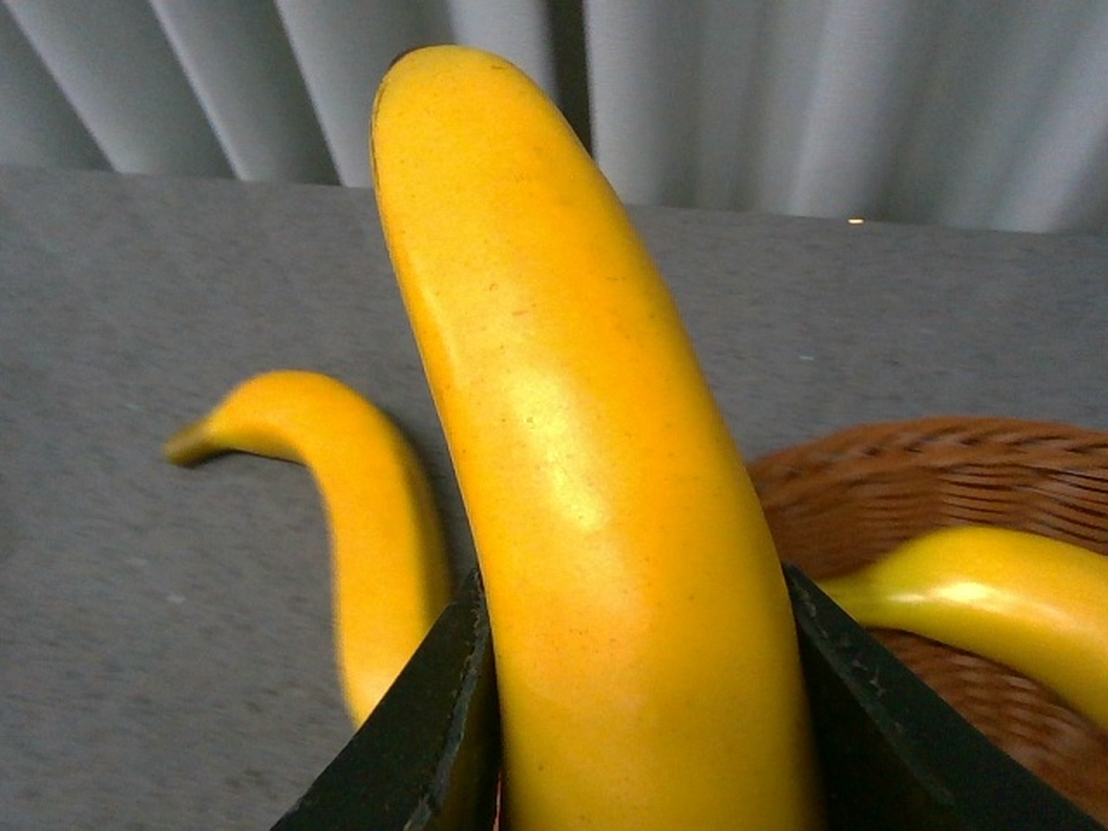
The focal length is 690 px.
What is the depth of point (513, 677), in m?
0.077
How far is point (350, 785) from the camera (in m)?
0.060
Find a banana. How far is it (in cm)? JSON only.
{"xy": [655, 708], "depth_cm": 6.9}
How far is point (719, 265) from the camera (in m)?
0.366
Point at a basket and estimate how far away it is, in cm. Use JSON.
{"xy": [849, 494], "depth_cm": 20.7}
